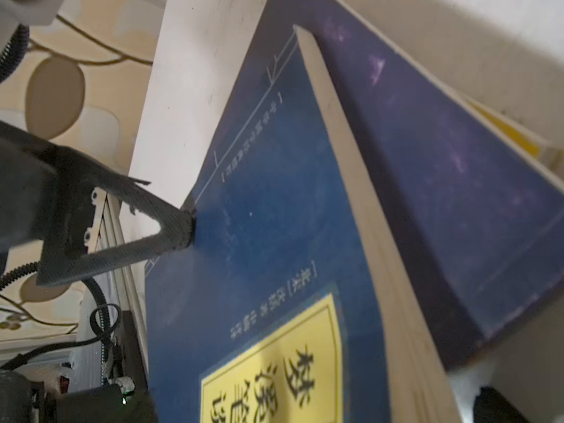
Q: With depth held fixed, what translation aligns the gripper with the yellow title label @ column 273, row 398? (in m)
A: Left by 0.010 metres and up by 0.001 metres
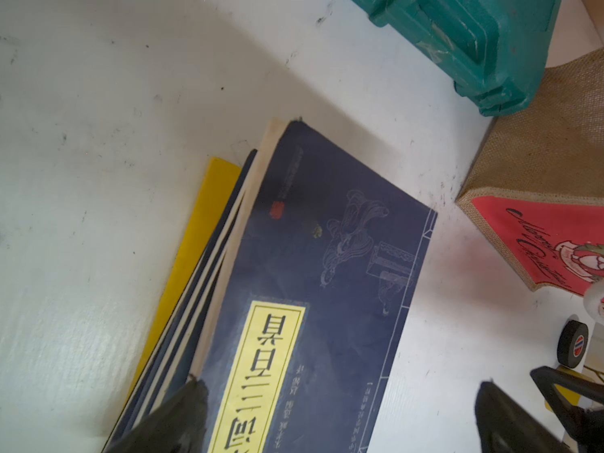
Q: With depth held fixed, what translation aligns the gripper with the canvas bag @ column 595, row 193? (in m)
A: Right by 0.205 metres and up by 0.022 metres
